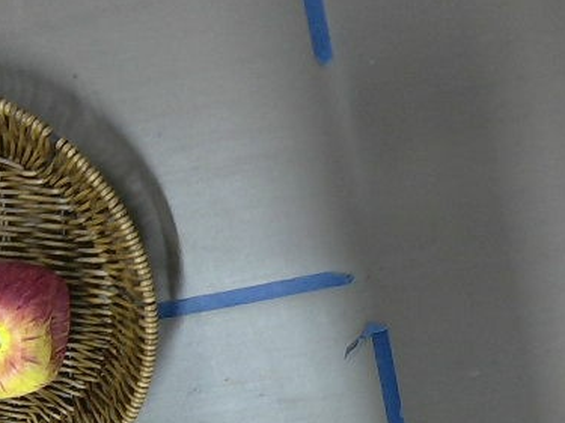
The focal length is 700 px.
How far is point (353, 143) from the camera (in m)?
0.39
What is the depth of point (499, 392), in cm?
42.5
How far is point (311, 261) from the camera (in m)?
0.41
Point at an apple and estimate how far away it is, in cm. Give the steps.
Location: (0, 319)
Opposite edges: (0, 261), (0, 398)
Span in pixels = 398 − 261 = 137 px
Physical span ≈ 7.1 cm
Depth = focal length × physical span ÷ span in pixels = 700 × 7.1 ÷ 137 = 36.3 cm
